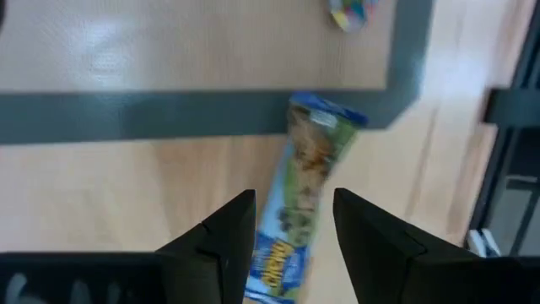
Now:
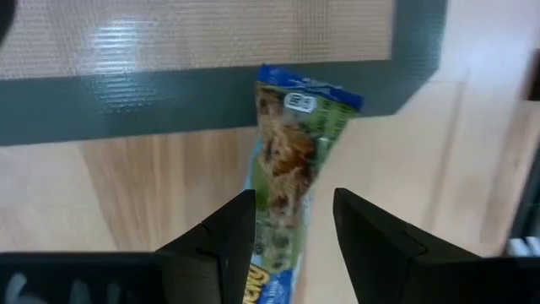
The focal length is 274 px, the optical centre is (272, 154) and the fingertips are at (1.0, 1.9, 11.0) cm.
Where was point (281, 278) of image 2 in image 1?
[299, 253]
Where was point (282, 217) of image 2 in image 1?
[306, 202]
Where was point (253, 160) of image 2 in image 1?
[286, 159]
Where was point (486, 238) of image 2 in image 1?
[452, 230]
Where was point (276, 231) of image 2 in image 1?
[301, 213]
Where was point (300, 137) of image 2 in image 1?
[323, 143]
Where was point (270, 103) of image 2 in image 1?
[300, 118]
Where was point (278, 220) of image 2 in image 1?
[303, 205]
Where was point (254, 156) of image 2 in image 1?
[287, 156]
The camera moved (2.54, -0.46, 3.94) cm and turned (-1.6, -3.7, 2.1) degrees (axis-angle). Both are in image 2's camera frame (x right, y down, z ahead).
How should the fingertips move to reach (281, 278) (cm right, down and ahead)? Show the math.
Match in image 1: (299, 253)
Lens distortion: small
Without the rotation = (299, 253) rotated by (1.6, 3.7, -2.1) degrees = (320, 244)
Shift in x = 320 − 281 = 39 px
Pixels from centre = 320 − 272 = 48 px
Depth = (focal length × move right − pixels from centre × move ahead) / shift = (274 × 2.54 − 48 × 3.94) / 39 = (695.96 − 189.12) / 39 = 506.84 / 39 = 13.0 cm
Right of the camera = (x − centre x) × depth / focal length = (281 − 272) × 13.0 / 274 = 0.4 cm
Down from the camera = (y − centre y) × depth / focal length = (278 − 154) × 13.0 / 274 = 5.9 cm
From the fingertips = (right, down, depth) − fingertips = (0.4, 5.9, 13.0) − (1.0, 1.9, 11.0) = (-0.6, 4.0, 2.0) cm
Between the fingers? no
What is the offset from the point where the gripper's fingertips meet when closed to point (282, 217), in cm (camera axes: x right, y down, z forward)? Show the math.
Match in image 1: (306, 202)
Lens distortion: small
Without the rotation = (306, 202) rotated by (1.6, 3.7, -2.1) degrees = (326, 193)
Shift in x = 326 − 282 = 44 px
Pixels from centre = 326 − 272 = 54 px
Depth = (focal length × move right − pixels from centre × move ahead) / shift = (274 × 2.54 − 54 × 3.94) / 44 = (695.96 − 212.76) / 44 = 483.2 / 44 = 11.0 cm
Right of the camera = (x − centre x) × depth / focal length = (282 − 272) × 11.0 / 274 = 0.4 cm
Down from the camera = (y − centre y) × depth / focal length = (217 − 154) × 11.0 / 274 = 2.5 cm
From the fingertips = (right, down, depth) − fingertips = (0.4, 2.5, 11.0) − (1.0, 1.9, 11.0) = (-0.6, 0.6, 0.0) cm
Between the fingers? yes
